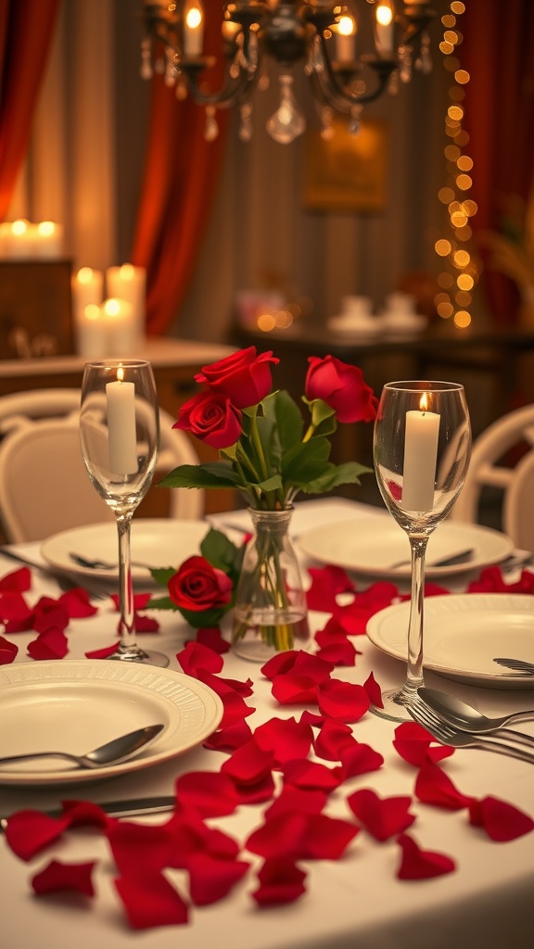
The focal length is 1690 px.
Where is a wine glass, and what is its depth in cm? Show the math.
Position in the image: (418, 488)
Opposite edges: (404, 719), (426, 384)
Size in the image = sqrt((426 - 404)**2 + (719 - 384)**2) = 336 px
True size ~ 24.3 cm
Depth = focal length * true size / size in the image = 1690 * 24.3 / 336 = 122.2 cm
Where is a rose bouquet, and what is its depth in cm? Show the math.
Position in the image: (267, 477)
Opposite edges: (259, 657), (275, 358)
Size in the image = sqrt((275 - 259)**2 + (657 - 358)**2) = 299 px
True size ~ 24.4 cm
Depth = focal length * true size / size in the image = 1690 * 24.4 / 299 = 137.9 cm
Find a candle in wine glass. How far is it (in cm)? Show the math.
Position in the image: (420, 458)
Opposite edges: (416, 510), (424, 392)
Size in the image = sqrt((424 - 416)**2 + (510 - 392)**2) = 118 px
True size ~ 8.5 cm
Depth = focal length * true size / size in the image = 1690 * 8.5 / 118 = 121.7 cm
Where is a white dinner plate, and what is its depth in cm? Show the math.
Position in the image: (393, 547)
Opposite edges: (298, 545), (513, 547)
Size in the image = sqrt((513 - 298)**2 + (547 - 545)**2) = 215 px
True size ~ 21.5 cm
Depth = focal length * true size / size in the image = 1690 * 21.5 / 215 = 169.0 cm
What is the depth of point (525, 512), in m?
2.00
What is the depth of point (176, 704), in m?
1.22
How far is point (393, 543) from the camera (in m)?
1.71
